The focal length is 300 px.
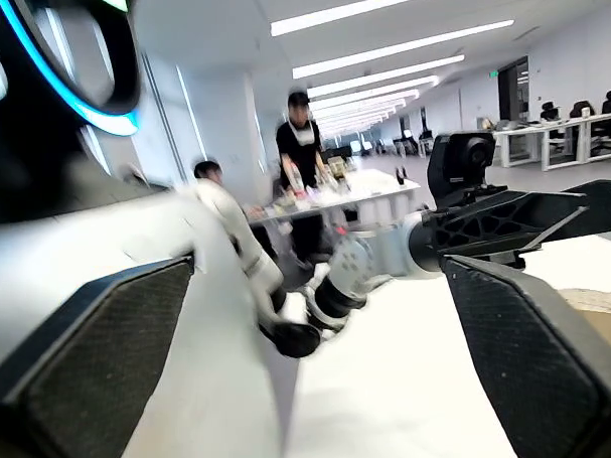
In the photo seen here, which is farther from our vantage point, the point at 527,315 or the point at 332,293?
the point at 332,293

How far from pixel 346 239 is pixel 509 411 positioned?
28.3 centimetres

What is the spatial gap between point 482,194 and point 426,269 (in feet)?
0.313

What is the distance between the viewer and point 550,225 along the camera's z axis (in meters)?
0.167

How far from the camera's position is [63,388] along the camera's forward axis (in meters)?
0.048

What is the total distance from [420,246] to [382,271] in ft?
0.176

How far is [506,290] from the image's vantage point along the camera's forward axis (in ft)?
0.215

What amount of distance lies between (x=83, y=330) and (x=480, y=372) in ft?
0.288

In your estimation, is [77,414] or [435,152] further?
[435,152]

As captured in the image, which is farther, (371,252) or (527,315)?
(371,252)

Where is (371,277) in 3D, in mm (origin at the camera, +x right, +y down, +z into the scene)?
(71, 51, 320)

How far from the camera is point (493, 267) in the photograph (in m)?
0.075

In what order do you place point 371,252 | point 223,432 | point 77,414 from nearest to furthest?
point 77,414, point 223,432, point 371,252

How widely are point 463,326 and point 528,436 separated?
0.098 feet

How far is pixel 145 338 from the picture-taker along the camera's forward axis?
0.237ft

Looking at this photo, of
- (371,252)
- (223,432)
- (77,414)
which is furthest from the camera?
(371,252)

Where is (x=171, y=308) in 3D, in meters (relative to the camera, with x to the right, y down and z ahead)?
(-0.038, 0.023, 0.086)

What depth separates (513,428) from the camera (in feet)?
0.202

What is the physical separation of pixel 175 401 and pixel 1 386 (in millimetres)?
168

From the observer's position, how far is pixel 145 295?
2.92 inches

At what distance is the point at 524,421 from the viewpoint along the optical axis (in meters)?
0.059

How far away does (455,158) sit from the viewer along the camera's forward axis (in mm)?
229

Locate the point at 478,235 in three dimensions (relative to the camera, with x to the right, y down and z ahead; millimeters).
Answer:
(108, 4, 189)
